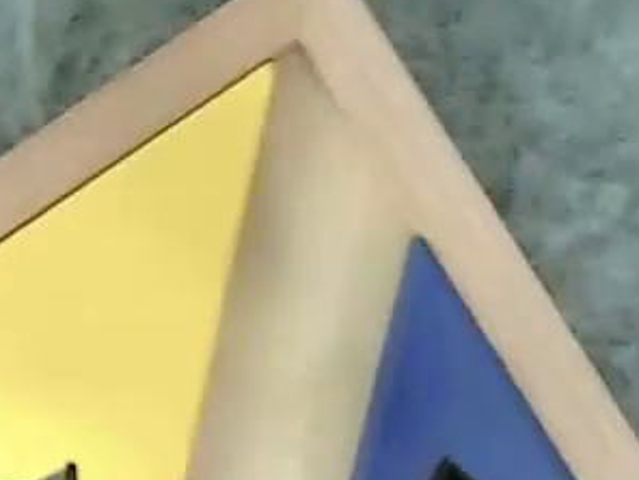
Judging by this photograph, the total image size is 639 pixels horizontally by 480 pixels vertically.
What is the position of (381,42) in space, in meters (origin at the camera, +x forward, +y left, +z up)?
(0.147, -0.008, 0.028)

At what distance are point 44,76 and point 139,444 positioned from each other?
0.058 m

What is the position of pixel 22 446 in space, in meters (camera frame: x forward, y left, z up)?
(0.146, 0.046, -0.032)

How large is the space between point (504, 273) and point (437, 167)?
0.018 m

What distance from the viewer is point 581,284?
15.3 cm

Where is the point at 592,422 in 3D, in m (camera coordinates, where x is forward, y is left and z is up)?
(0.151, -0.040, -0.027)

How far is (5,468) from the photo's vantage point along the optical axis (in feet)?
0.477

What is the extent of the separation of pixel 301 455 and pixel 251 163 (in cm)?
4.6

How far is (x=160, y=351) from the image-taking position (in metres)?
0.147

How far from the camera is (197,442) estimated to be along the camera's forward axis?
149 millimetres

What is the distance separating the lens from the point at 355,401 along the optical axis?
151mm

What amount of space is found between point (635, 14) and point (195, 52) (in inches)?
2.48

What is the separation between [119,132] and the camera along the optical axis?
0.474 feet

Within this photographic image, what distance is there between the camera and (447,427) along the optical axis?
5.92 inches

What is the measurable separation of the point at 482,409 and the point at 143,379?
52 millimetres

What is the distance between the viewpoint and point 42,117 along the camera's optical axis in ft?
0.483

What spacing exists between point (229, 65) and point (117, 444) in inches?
2.34

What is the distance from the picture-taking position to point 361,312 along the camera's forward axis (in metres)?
0.151
